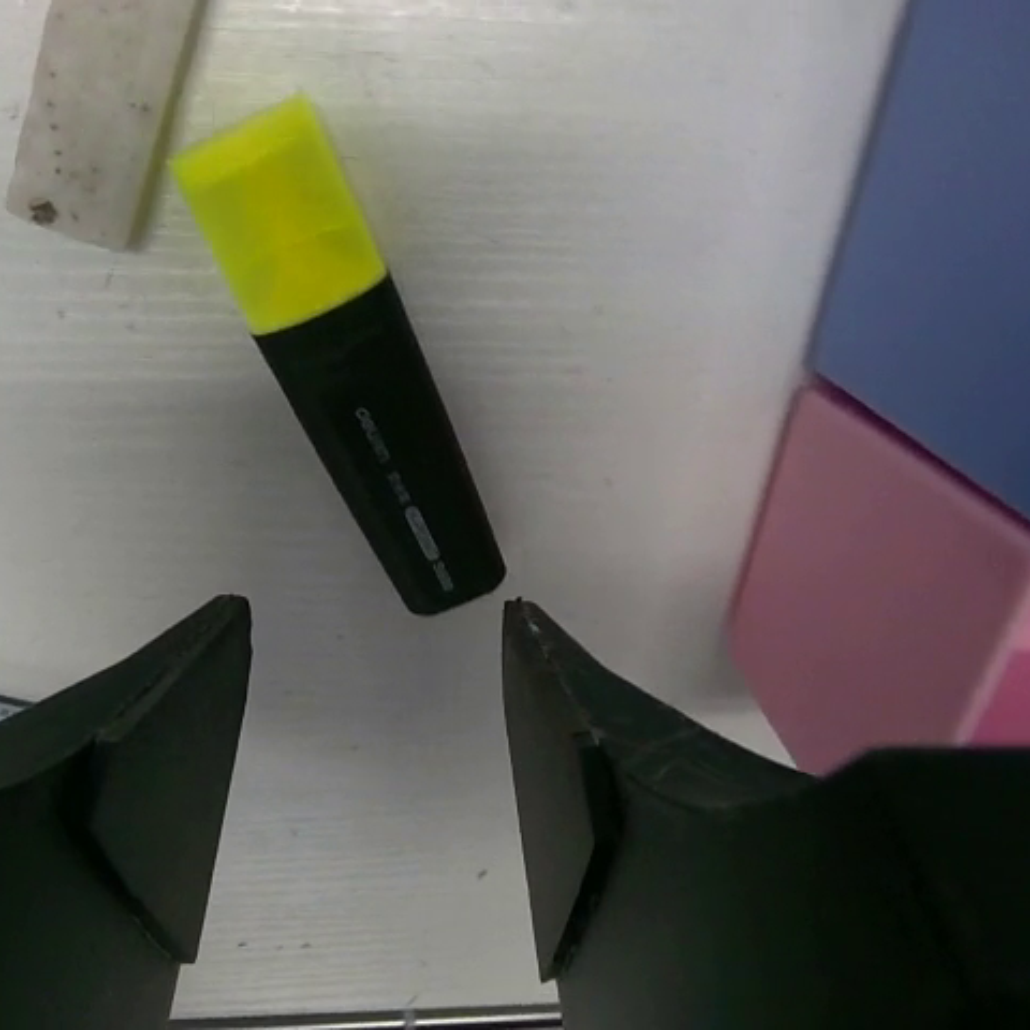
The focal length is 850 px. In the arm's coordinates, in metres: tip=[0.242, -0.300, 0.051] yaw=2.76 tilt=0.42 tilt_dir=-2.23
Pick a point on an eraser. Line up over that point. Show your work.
Eraser: at (108, 108)
Spot straight below the gripper: (359, 535)
Offset right in the picture: about -0.039 m
Offset up in the picture: about 0.080 m
Picture right, in the arm's axes = (cos(yaw), sin(yaw)) = (cos(2.76), sin(2.76)) = (-0.928, 0.372)
Picture up, in the arm's axes = (-sin(yaw), cos(yaw)) = (-0.372, -0.928)
Move = offset right * picture right + offset up * picture up = -0.039 * (-0.928, 0.372) + 0.080 * (-0.372, -0.928) = (0.006, -0.089) m
Goal = tip + move = (0.242, -0.300) + (0.006, -0.089) = (0.248, -0.389) m
Length of the move = sqrt(0.006^2 + (-0.089)^2) = 0.089 m
Lined up to begin with (within 0.02 m)? 0.089 >= 0.02, so no
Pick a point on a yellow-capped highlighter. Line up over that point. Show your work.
Yellow-capped highlighter: at (346, 365)
Spot straight below the gripper: (359, 535)
Offset right in the picture: about -0.002 m
Offset up in the picture: about 0.038 m
Picture right, in the arm's axes = (cos(yaw), sin(yaw)) = (cos(2.76), sin(2.76)) = (-0.928, 0.372)
Picture up, in the arm's axes = (-sin(yaw), cos(yaw)) = (-0.372, -0.928)
Move = offset right * picture right + offset up * picture up = -0.002 * (-0.928, 0.372) + 0.038 * (-0.372, -0.928) = (-0.012, -0.036) m
Goal = tip + move = (0.242, -0.300) + (-0.012, -0.036) = (0.230, -0.336) m
Length of the move = sqrt((-0.012)^2 + (-0.036)^2) = 0.038 m
Lined up to begin with (within 0.02 m)? 0.038 >= 0.02, so no
